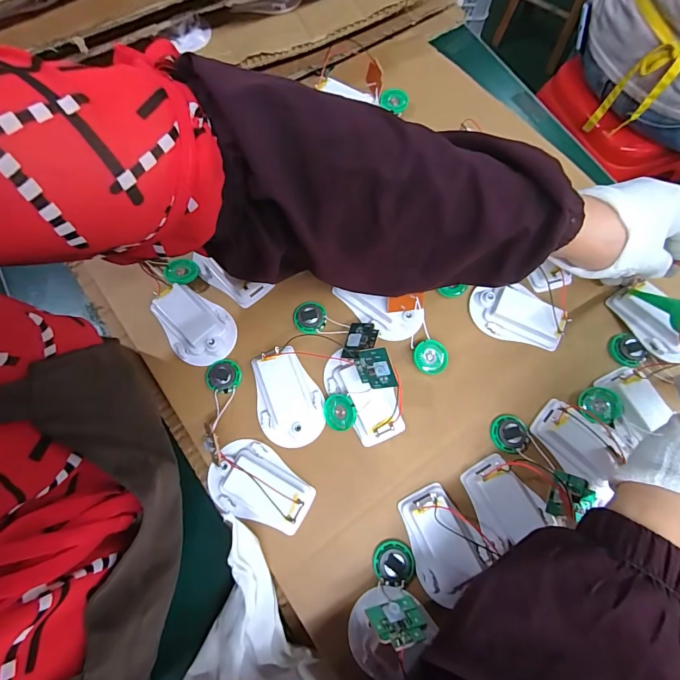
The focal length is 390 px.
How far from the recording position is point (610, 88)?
0.71 meters

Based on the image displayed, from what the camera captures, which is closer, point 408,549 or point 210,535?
point 408,549

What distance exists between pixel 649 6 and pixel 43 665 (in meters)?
0.99

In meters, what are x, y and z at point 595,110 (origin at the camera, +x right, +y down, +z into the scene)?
(0.491, -0.441, 0.745)

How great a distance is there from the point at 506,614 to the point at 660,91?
2.675 feet

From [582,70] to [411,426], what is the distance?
0.85 metres

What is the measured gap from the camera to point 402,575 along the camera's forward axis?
0.27 m

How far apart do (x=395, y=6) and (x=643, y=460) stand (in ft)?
1.56

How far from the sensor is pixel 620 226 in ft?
0.85

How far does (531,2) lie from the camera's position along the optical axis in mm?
1264

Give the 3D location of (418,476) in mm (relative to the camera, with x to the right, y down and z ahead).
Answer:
(60, 104, 298)

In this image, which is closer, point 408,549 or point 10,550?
point 10,550

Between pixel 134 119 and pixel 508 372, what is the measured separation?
30.2cm

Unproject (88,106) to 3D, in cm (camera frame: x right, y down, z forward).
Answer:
(-10.1, -9.4, 15.7)

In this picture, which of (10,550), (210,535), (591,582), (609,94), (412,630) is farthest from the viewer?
(609,94)

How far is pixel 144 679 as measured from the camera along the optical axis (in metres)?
0.21

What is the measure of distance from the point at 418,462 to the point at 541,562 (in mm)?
113

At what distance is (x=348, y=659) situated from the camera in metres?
0.27

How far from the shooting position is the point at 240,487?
0.28 meters

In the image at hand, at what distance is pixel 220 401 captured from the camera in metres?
0.32

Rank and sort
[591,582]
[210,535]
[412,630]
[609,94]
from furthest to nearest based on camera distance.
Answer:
[609,94], [210,535], [412,630], [591,582]

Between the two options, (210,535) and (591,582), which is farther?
(210,535)

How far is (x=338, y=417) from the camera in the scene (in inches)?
11.93
